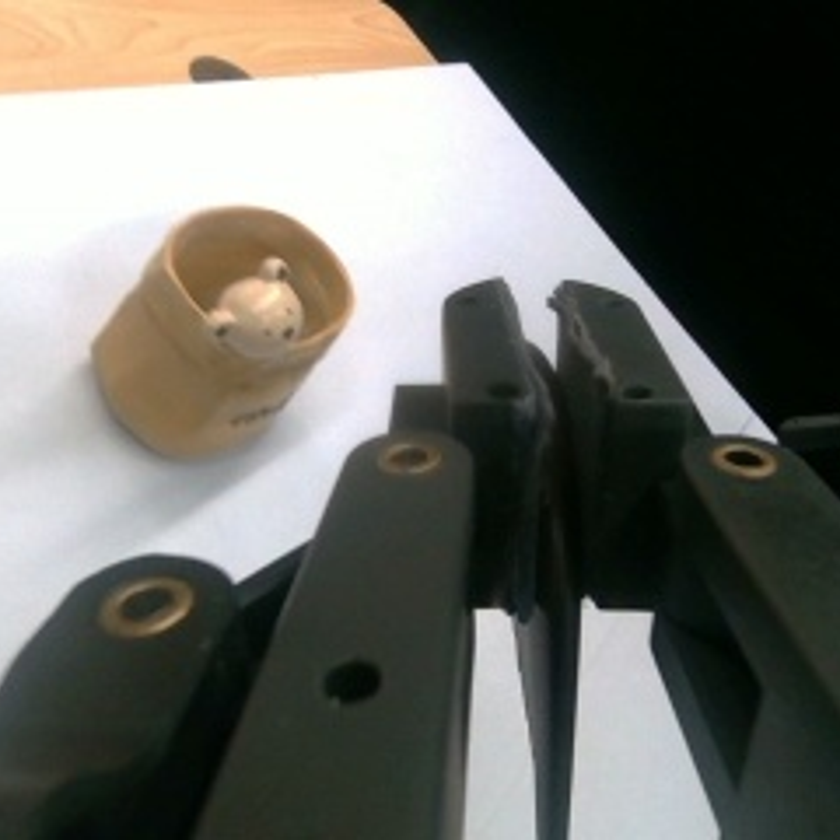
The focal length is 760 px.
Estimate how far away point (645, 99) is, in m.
1.103
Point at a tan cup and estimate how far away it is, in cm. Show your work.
Location: (197, 397)
Opposite edges: (138, 433), (298, 226)
Span in the image = sqrt((298 - 138)^2 + (433 - 226)^2) = 262 px
Actual span: about 10.4 cm
Depth = focal length * actual span / span in the image = 760 * 10.4 / 262 = 30.2 cm
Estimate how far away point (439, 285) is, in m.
0.479
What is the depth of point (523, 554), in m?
0.091
